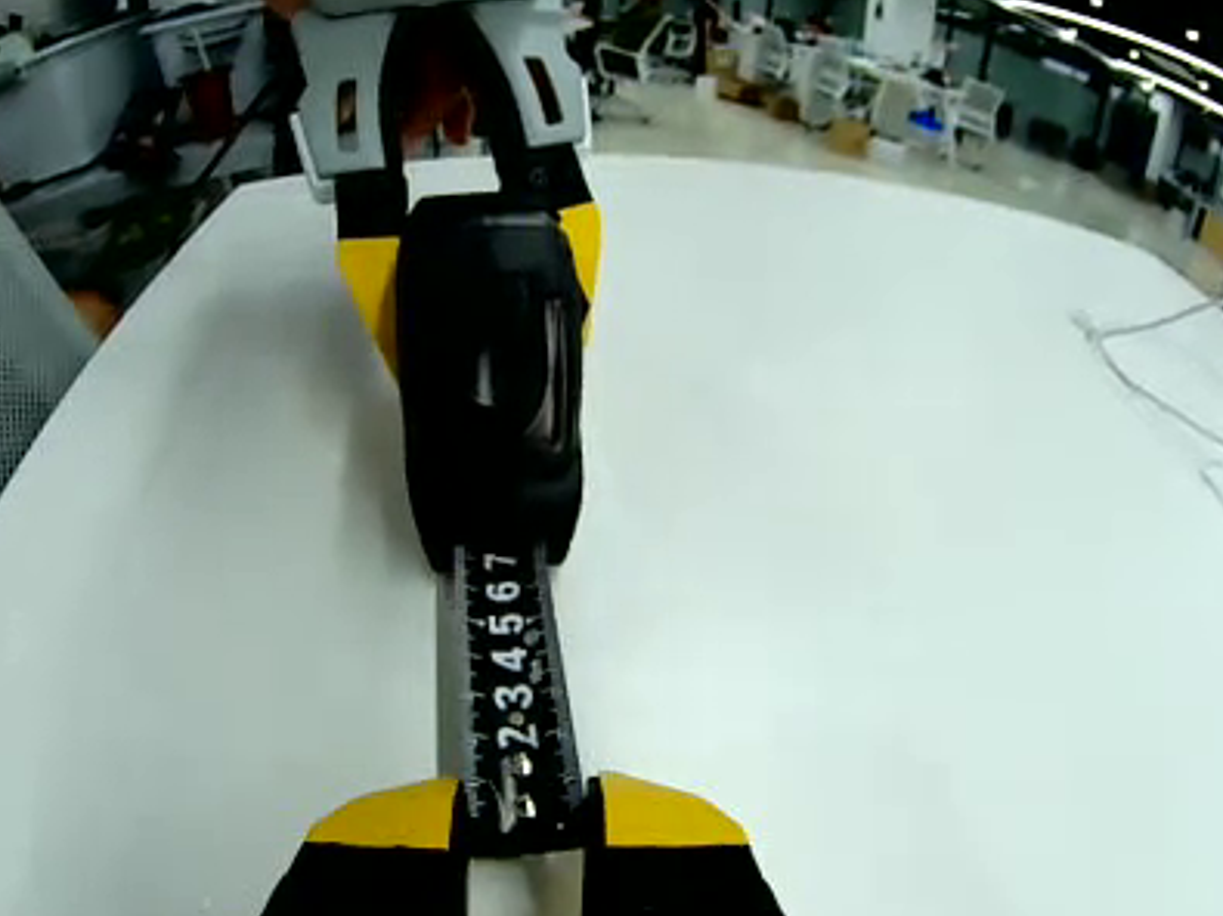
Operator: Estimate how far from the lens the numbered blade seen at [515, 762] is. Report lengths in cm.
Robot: That's 11.6 cm.
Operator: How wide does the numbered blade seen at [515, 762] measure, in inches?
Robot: About 0.9 in, judging by the image.
